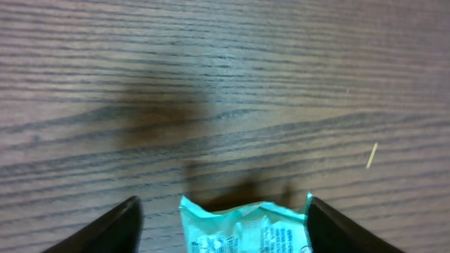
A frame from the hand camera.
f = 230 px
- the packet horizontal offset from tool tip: 1.8 cm right
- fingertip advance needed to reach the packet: 1.2 cm
